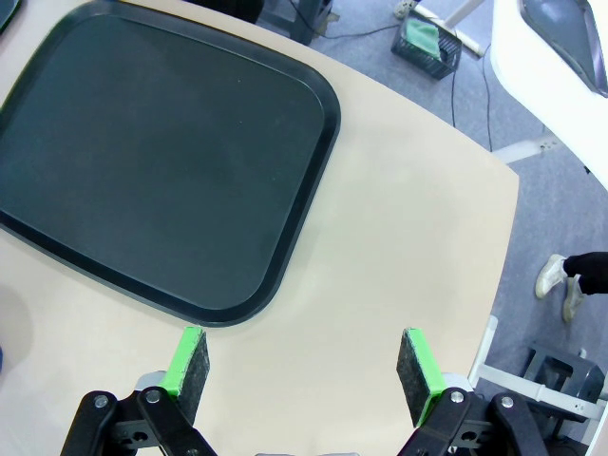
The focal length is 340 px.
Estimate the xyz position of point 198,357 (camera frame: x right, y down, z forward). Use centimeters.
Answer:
(-3.9, 4.4, 11.7)

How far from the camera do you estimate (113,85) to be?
281mm

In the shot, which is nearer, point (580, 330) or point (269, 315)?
point (269, 315)

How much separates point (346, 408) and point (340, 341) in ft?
0.249

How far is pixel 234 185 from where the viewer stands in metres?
0.306

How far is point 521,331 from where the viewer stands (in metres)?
1.444

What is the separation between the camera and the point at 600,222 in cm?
170.2

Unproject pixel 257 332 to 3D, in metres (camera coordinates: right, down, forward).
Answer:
(-0.044, 0.089, 0.307)

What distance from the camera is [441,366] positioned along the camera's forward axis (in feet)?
1.159

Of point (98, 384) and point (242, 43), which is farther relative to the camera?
point (242, 43)

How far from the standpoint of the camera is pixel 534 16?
16.18 inches

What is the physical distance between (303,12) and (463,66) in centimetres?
86.3

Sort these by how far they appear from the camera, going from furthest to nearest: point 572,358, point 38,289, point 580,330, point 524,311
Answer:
point 580,330 > point 524,311 > point 572,358 > point 38,289

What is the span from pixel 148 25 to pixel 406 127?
30.6 centimetres

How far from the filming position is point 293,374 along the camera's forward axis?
31.3 cm

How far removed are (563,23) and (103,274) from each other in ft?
2.833

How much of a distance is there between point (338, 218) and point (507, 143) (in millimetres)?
1646

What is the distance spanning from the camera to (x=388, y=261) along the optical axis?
13.48 inches

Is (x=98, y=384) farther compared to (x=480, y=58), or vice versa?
(x=480, y=58)

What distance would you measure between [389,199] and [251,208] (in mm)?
142

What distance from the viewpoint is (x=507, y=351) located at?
1.420 metres

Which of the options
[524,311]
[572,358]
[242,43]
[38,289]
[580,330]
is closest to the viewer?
[38,289]

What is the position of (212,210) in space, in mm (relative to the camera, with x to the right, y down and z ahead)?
(-83, -24, 299)
